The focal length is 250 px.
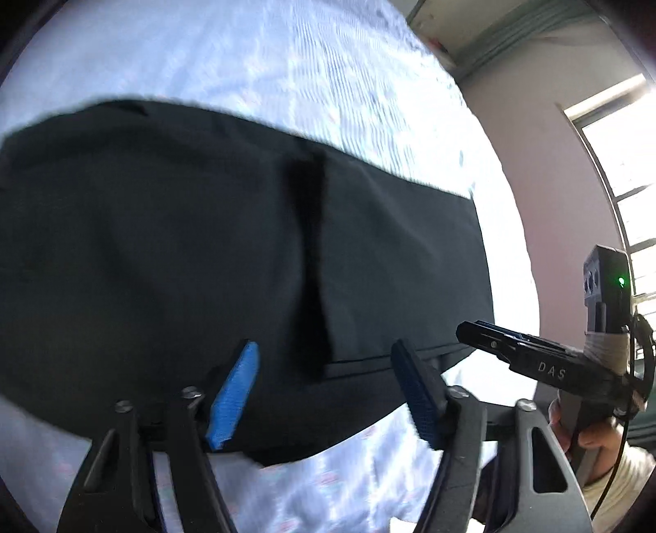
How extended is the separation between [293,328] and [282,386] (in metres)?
0.042

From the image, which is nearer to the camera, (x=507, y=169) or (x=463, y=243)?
(x=463, y=243)

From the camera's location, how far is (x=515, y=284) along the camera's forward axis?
393 millimetres

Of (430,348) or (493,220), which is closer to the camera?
(430,348)

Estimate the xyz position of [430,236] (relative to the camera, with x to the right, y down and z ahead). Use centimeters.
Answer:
(11.7, -3.5, 27.3)

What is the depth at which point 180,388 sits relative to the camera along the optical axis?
0.407 feet

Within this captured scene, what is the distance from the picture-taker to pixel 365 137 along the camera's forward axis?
0.277 metres

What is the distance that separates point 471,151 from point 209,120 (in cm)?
52.1

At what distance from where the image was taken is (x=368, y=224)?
0.233 metres

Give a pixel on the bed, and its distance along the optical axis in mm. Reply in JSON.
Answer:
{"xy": [328, 83], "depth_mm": 283}

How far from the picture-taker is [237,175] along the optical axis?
0.588ft

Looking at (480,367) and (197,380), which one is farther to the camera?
(480,367)

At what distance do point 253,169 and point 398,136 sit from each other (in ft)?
0.747

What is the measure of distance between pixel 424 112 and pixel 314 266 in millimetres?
411

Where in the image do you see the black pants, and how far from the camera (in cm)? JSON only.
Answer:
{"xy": [171, 254], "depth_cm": 14.2}

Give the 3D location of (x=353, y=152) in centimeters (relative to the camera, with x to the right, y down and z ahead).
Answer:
(2.8, -12.6, 25.9)

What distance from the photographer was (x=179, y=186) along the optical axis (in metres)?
0.154

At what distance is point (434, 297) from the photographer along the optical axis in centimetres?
25.1

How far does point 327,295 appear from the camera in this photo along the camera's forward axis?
19.3cm
